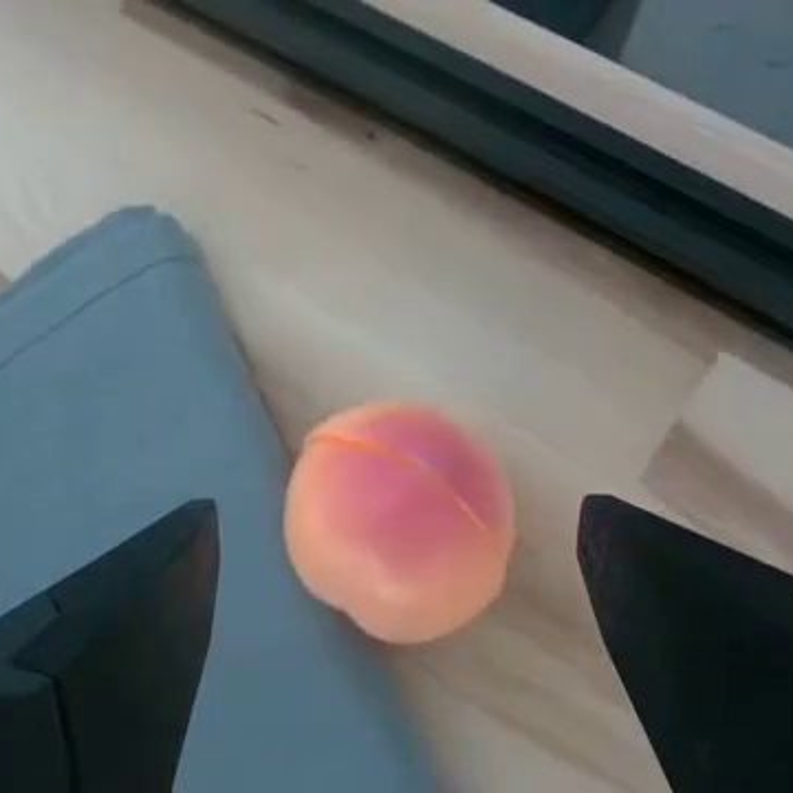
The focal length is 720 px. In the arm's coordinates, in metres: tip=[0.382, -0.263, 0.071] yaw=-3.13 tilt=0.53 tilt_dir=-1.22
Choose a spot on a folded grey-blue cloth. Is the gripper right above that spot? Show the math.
Folded grey-blue cloth: at (47, 472)
Where the gripper would land: (420, 514)
Gap right in the picture ≈ -0.103 m
Gap up in the picture ≈ 0.010 m
Picture right, in the arm's axes = (cos(yaw), sin(yaw)) = (cos(-3.13), sin(-3.13)) = (-1.000, -0.012)
Picture up, in the arm's axes = (-sin(yaw), cos(yaw)) = (0.012, -1.000)
Move = gap right × picture right + gap up × picture up = -0.103 × (-1.000, -0.012) + 0.010 × (0.012, -1.000) = (0.103, -0.009) m
Target = tip + move = (0.382, -0.263) + (0.103, -0.009) = (0.485, -0.272) m
Length of the move = √(0.103² + (-0.009)²) = 0.103 m
Lined up (within 0.02 m)? 0.103 ≥ 0.02, so no
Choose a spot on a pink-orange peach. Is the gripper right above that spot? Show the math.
Pink-orange peach: at (402, 523)
Where the gripper would land: (420, 514)
Gap right in the picture ≈ -0.003 m
Gap up in the picture ≈ -0.001 m
Picture right, in the arm's axes = (cos(yaw), sin(yaw)) = (cos(-3.13), sin(-3.13)) = (-1.000, -0.012)
Picture up, in the arm's axes = (-sin(yaw), cos(yaw)) = (0.012, -1.000)
Move = gap right × picture right + gap up × picture up = -0.003 × (-1.000, -0.012) + (-0.001) × (0.012, -1.000) = (0.003, 0.001) m
Target = tip + move = (0.382, -0.263) + (0.003, 0.001) = (0.385, -0.262) m
Length of the move = √(0.003² + 0.001²) = 0.003 m
Lined up (within 0.02 m)? 0.003 < 0.02, so yes
